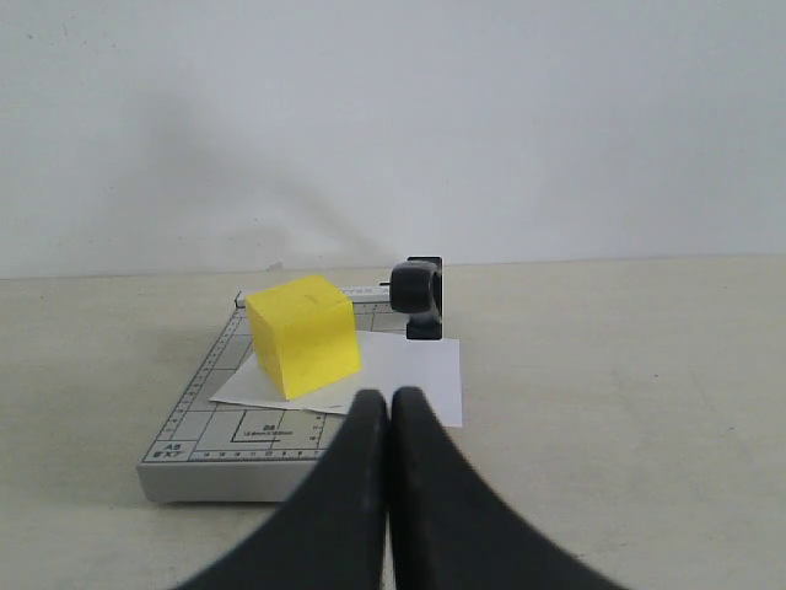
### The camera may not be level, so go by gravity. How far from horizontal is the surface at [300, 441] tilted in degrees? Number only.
0

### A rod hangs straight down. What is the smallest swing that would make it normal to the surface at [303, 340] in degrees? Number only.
90

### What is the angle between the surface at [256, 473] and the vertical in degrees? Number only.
1

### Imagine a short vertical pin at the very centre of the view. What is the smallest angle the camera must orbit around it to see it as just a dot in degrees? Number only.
63

